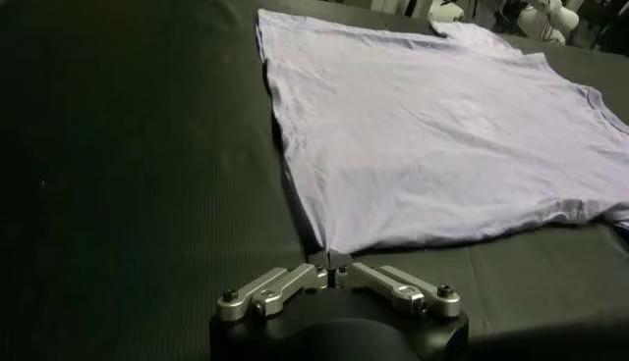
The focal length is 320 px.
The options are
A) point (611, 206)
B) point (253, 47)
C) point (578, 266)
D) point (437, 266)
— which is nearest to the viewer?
point (437, 266)

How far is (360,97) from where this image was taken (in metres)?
0.384

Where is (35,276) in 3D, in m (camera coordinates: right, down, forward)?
(-0.161, 0.055, 0.185)

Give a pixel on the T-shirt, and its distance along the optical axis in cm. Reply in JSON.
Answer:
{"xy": [432, 137], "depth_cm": 35.7}

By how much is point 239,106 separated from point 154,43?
0.476 ft

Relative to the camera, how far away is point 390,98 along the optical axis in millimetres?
399

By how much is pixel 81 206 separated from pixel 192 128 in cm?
11.1

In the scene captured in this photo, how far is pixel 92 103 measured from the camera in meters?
0.289

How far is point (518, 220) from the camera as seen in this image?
29.0 centimetres

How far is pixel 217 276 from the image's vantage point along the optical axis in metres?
0.208

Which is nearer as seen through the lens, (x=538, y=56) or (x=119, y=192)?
(x=119, y=192)

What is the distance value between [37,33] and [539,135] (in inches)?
23.56

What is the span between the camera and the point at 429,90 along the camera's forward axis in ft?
1.425

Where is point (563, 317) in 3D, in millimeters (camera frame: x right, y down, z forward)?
(191, 105, 246)

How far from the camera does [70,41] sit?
0.343m

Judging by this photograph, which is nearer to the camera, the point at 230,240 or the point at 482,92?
the point at 230,240

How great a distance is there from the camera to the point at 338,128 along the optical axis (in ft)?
1.096

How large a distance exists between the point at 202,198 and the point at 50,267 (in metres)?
0.098
